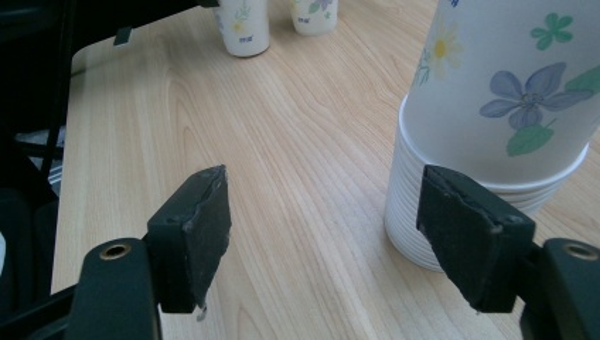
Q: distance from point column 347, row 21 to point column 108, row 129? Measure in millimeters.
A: 302 millimeters
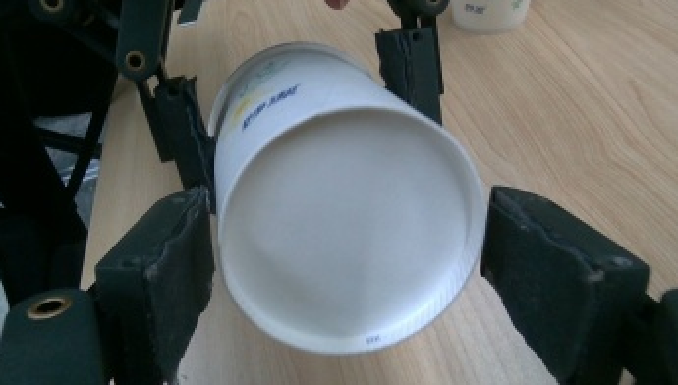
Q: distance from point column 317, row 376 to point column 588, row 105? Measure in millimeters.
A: 222 millimeters
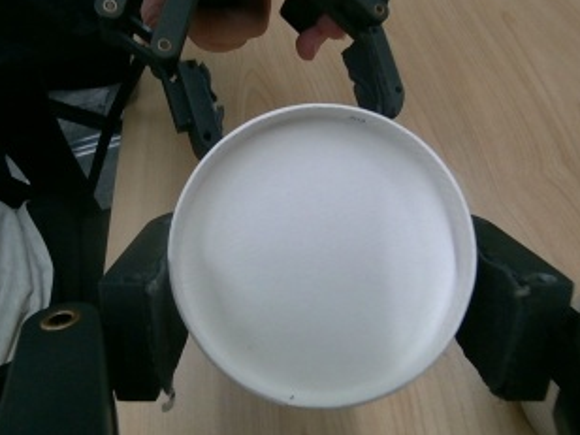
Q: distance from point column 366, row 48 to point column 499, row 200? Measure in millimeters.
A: 141 millimeters
